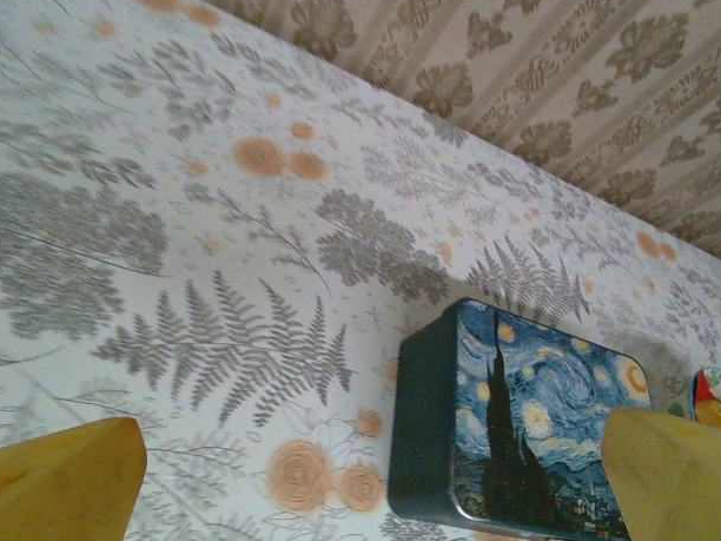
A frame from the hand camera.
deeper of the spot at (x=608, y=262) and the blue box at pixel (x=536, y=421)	spot at (x=608, y=262)
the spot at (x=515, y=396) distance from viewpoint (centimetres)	27.7
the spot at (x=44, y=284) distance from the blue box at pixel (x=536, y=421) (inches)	11.8
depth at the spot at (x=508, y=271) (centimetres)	44.0
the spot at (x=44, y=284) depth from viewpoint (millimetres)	262
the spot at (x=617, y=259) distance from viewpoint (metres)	0.535
